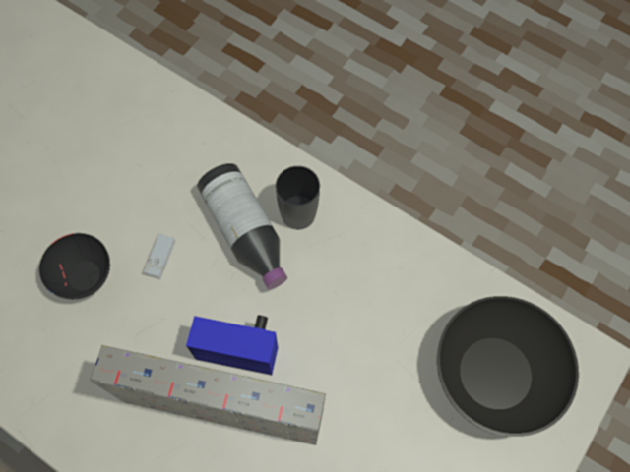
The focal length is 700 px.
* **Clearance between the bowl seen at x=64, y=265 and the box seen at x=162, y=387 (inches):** 4 in
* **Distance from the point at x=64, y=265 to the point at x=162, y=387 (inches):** 11 in
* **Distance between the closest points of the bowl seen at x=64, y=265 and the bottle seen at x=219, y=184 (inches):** 5 in
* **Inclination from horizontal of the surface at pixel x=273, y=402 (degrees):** 0°
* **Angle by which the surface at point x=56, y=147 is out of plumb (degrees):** 90°
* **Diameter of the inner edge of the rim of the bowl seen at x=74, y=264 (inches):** 3 in
